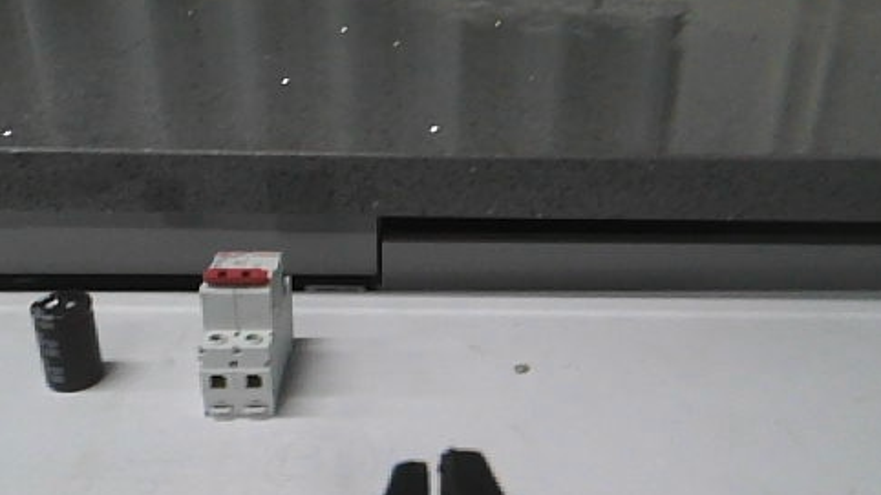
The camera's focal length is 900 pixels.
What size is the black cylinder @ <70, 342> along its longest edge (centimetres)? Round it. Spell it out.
Five centimetres.
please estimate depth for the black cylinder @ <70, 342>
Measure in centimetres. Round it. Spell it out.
Forty-seven centimetres.
